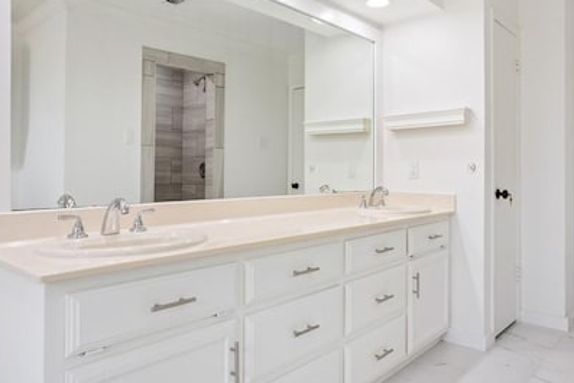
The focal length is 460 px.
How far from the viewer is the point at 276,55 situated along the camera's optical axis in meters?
2.42

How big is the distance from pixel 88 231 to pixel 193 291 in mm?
571

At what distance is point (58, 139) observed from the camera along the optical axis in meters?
1.69

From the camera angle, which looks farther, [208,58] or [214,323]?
[208,58]

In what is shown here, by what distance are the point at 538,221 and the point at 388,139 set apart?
1175mm

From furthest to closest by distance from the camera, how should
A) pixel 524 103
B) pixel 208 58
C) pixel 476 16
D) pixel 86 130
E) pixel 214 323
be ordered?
pixel 524 103 → pixel 476 16 → pixel 208 58 → pixel 86 130 → pixel 214 323

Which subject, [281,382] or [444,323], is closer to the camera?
[281,382]

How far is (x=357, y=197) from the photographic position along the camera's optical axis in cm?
288

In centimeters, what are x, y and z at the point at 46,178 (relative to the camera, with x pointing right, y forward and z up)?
(-81, 165, 5)

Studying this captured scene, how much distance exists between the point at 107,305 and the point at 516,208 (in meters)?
2.74

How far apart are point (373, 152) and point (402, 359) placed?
4.24ft

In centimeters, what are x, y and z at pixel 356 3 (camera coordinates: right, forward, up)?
(41, 261, 111)

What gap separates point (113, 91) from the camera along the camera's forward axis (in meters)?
1.84

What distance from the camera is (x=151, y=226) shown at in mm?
1875

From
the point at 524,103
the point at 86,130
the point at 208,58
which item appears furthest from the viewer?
the point at 524,103

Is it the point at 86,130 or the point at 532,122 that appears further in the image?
the point at 532,122

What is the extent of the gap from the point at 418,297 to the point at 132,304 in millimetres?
1620

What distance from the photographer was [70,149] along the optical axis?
1729mm

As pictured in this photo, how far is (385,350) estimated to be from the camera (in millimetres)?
2177

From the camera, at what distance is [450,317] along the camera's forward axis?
9.01 feet

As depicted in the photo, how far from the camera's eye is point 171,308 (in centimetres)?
134

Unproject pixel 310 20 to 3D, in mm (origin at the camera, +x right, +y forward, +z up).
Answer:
(135, 2524, 964)

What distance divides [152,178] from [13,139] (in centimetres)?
52
